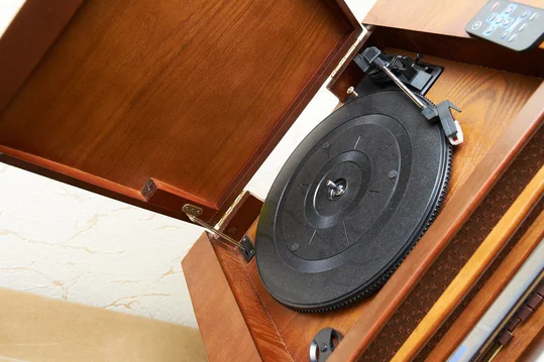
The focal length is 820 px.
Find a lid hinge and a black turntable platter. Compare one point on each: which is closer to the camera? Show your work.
Lid hinge: pixel (213, 230), depth ≈ 73.9 cm
Black turntable platter: pixel (351, 202), depth ≈ 64.9 cm
Depths: 64.9 < 73.9
Closer to the camera: black turntable platter
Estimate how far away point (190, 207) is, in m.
0.716
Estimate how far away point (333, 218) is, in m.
0.657
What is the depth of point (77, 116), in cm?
63.5
